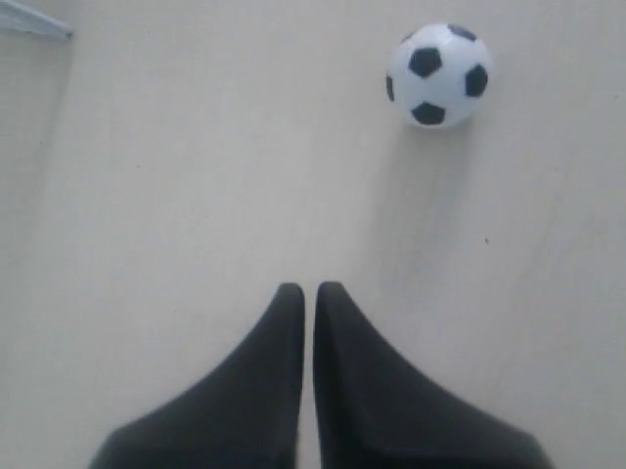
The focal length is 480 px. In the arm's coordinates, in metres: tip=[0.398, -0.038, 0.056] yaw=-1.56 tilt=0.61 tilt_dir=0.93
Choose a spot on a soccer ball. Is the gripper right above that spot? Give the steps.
Soccer ball: at (437, 75)
Spot straight below the gripper: (410, 295)
Gap right in the image ≈ 0.019 m
Gap up in the image ≈ 0.074 m
Image right, in the arm's axes = (cos(yaw), sin(yaw)) = (cos(-1.56), sin(-1.56)) = (0.011, -1.000)
Image up, in the arm's axes = (-sin(yaw), cos(yaw)) = (1.000, 0.011)
Move = gap right * image right + gap up * image up = 0.019 * (0.011, -1.000) + 0.074 * (1.000, 0.011) = (0.074, -0.018) m
New position = tip + move = (0.398, -0.038) + (0.074, -0.018) = (0.472, -0.056) m
Distance to move = sqrt(0.074^2 + (-0.018)^2) = 0.076 m
Lined up (within 0.02 m)? 0.076 >= 0.02, so no
